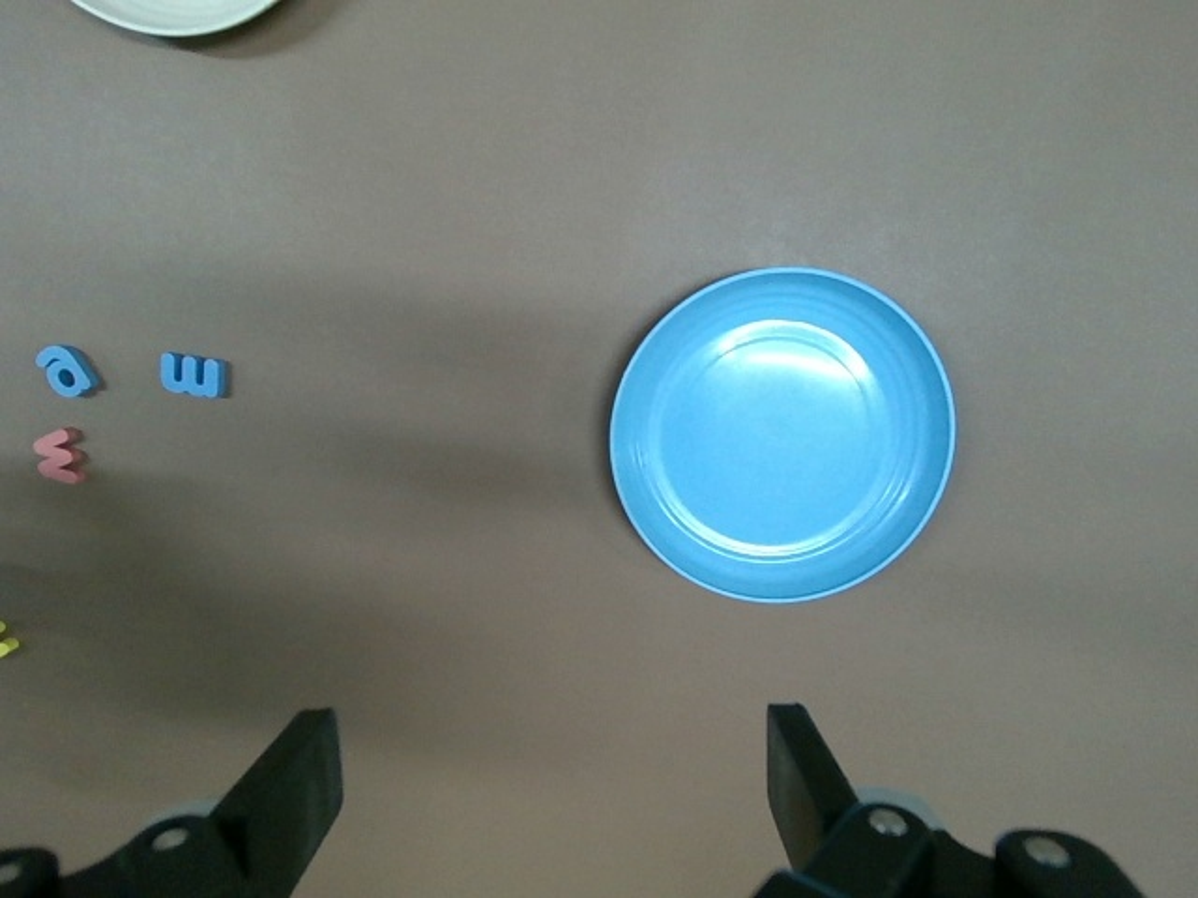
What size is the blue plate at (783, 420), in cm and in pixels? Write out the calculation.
Real size: about 19.6 cm
Opposite edges: (611, 434), (953, 434)
Size in the image = 953 - 611 = 342 px
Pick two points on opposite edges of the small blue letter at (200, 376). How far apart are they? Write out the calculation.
Real size: about 4.1 cm
Opposite edges: (161, 371), (228, 381)
Size in the image = sqrt((228 - 161)^2 + (381 - 371)^2) = 68 px
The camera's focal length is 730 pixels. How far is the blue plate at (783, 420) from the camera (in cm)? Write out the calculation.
Depth = focal length * real size / size in the image = 730 * 19.6 / 342 = 41.8 cm
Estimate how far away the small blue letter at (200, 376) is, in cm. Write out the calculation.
Depth = focal length * real size / size in the image = 730 * 4.1 / 68 = 44.0 cm
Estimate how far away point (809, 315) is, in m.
0.415
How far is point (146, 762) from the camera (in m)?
0.513
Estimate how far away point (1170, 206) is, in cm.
40.3
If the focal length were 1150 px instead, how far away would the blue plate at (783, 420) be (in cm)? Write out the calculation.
Depth = focal length * real size / size in the image = 1150 * 19.6 / 342 = 65.9 cm
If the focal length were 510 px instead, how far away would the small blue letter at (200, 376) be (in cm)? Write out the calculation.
Depth = focal length * real size / size in the image = 510 * 4.1 / 68 = 30.8 cm
